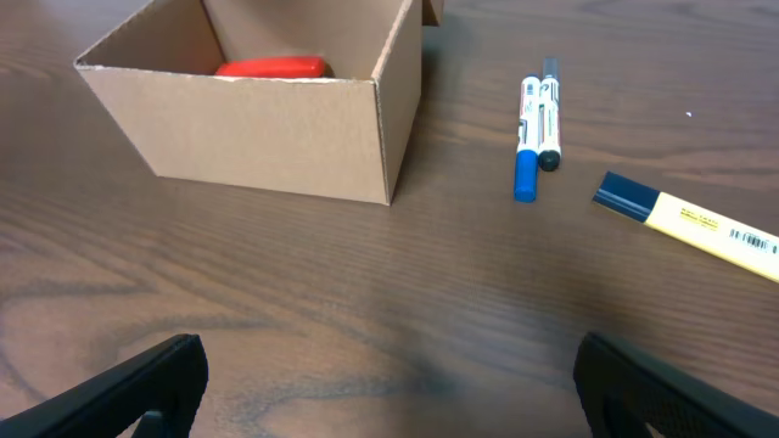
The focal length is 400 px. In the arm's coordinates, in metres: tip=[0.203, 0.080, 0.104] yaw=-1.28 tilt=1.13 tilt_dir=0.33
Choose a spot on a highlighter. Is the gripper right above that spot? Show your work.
Highlighter: pixel (728, 239)
Where the gripper would land: below the picture
Offset right in the picture ≈ 0.189 m
Offset up in the picture ≈ 0.105 m
Picture right, in the arm's axes = (cos(yaw), sin(yaw)) = (cos(-1.28), sin(-1.28)) = (0.287, -0.958)
Picture up, in the arm's axes = (-sin(yaw), cos(yaw)) = (0.958, 0.287)
Move = offset right × picture right + offset up × picture up = 0.189 × (0.287, -0.958) + 0.105 × (0.958, 0.287) = (0.155, -0.151) m
Goal = tip + move = (0.203, 0.080) + (0.155, -0.151) = (0.358, -0.071) m
Distance to move = √(0.155² + (-0.151)²) = 0.216 m
Lined up (within 0.02 m)? 0.216 ≥ 0.02, so no
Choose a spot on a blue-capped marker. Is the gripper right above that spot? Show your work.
Blue-capped marker: pixel (526, 174)
Where the gripper would land: below the picture
Offset right in the picture ≈ 0.085 m
Offset up in the picture ≈ 0.162 m
Picture right, in the arm's axes = (cos(yaw), sin(yaw)) = (cos(-1.28), sin(-1.28)) = (0.287, -0.958)
Picture up, in the arm's axes = (-sin(yaw), cos(yaw)) = (0.958, 0.287)
Move = offset right × picture right + offset up × picture up = 0.085 × (0.287, -0.958) + 0.162 × (0.958, 0.287) = (0.180, -0.035) m
Goal = tip + move = (0.203, 0.080) + (0.180, -0.035) = (0.383, 0.045) m
Distance to move = √(0.180² + (-0.035)²) = 0.183 m
Lined up (within 0.02 m)? 0.183 ≥ 0.02, so no
